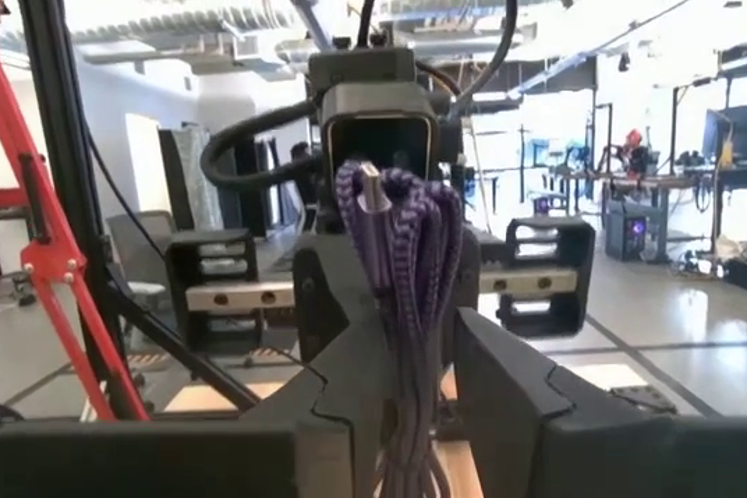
The horizontal offset in the image from the tool tip to the metal plug at pixel (371, 184) is 1.2 cm to the left.
